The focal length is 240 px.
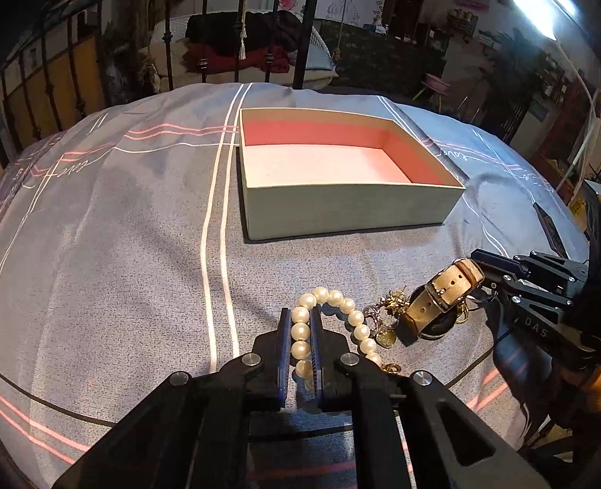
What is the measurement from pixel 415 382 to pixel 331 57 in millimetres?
1595

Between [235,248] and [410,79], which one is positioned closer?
[235,248]

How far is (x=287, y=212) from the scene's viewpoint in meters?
0.157

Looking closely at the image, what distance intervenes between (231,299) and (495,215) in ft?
1.153

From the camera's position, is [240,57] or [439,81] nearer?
[240,57]

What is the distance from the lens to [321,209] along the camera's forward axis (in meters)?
0.163

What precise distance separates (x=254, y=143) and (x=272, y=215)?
0.147 m

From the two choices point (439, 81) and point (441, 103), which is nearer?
point (439, 81)

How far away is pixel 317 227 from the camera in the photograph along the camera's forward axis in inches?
6.91

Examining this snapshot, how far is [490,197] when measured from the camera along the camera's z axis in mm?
275

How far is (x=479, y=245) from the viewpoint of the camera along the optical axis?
0.658 feet

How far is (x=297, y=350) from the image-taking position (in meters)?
0.107

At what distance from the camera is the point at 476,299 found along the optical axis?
0.157m

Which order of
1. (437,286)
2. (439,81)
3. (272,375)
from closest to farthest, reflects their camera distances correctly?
(272,375)
(437,286)
(439,81)

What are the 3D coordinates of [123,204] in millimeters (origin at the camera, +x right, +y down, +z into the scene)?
(-162, -39, 171)

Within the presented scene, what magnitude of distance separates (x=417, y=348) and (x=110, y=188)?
305 mm

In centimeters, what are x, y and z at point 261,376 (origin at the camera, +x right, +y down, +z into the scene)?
(-1.4, 4.5, 7.2)

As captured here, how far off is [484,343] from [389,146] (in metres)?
0.263

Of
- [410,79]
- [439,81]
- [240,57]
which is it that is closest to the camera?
[240,57]

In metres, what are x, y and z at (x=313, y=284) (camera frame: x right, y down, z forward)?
(0.009, 0.026, 0.153)

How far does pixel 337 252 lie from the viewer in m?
0.173

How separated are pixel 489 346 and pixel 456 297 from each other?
8.2 cm

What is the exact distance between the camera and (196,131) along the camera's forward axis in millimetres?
265
